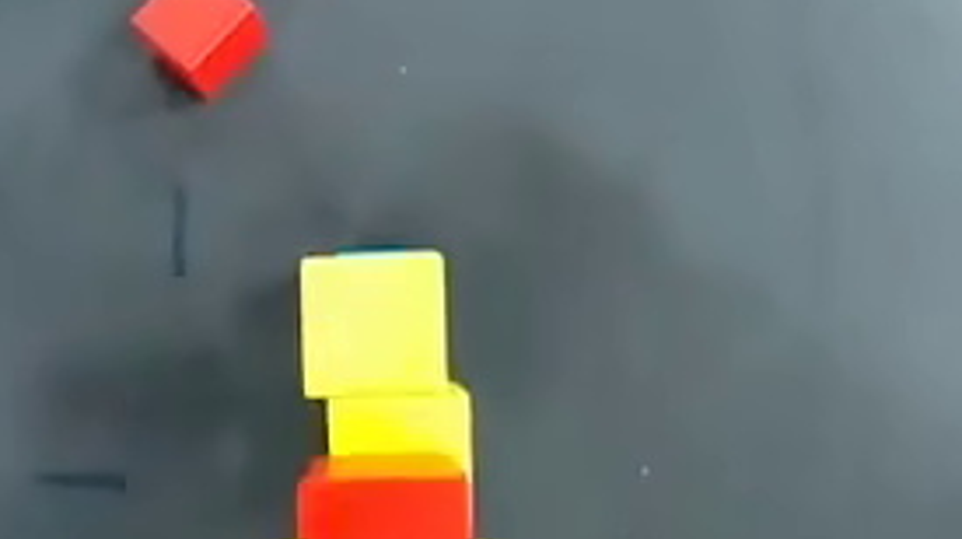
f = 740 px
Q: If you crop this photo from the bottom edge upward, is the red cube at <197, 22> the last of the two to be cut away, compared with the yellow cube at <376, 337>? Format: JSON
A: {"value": "yes"}
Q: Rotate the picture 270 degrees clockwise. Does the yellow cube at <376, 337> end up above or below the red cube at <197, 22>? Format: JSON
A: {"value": "above"}
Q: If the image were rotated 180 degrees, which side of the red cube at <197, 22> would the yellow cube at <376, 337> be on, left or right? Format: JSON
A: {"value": "left"}
